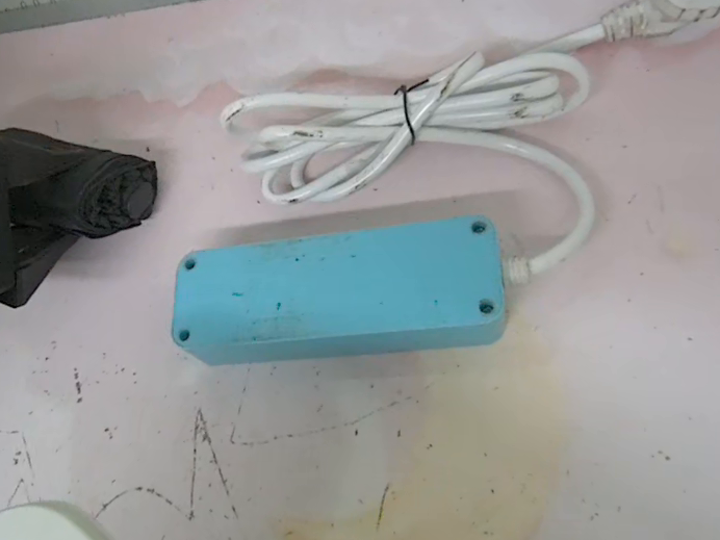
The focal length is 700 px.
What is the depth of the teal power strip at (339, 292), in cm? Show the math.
Actual size ~ 15.8 cm
Opposite edges: (173, 309), (503, 277)
Size in the image = sqrt((503 - 173)**2 + (309 - 277)**2) = 332 px
Distance = focal length * actual size / size in the image = 700 * 15.8 / 332 = 33.3 cm
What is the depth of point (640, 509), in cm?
28.1
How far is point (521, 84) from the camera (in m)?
0.339
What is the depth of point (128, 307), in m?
0.402
